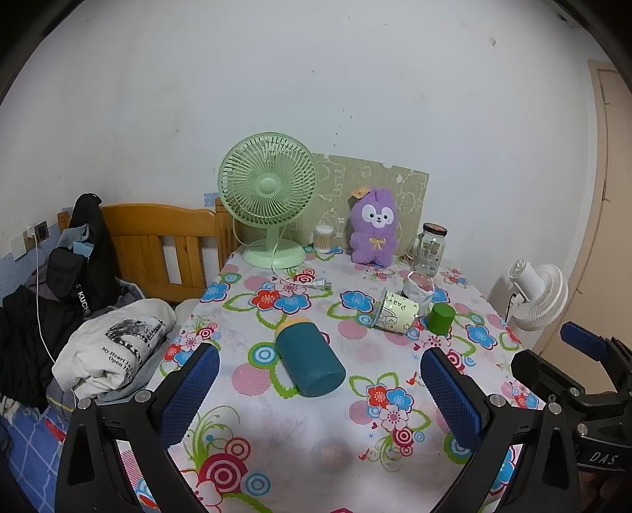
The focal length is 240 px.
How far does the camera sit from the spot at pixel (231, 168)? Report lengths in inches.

17.7 inches

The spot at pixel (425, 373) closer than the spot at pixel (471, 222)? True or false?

True

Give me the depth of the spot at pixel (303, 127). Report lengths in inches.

23.2 inches

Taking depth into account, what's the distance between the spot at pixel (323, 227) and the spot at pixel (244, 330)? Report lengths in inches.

16.2 inches

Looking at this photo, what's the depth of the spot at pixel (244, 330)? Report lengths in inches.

15.5 inches

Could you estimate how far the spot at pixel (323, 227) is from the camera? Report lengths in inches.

27.6 inches

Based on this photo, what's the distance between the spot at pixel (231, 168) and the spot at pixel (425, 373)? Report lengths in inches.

19.6 inches

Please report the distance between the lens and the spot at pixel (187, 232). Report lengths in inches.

27.0 inches

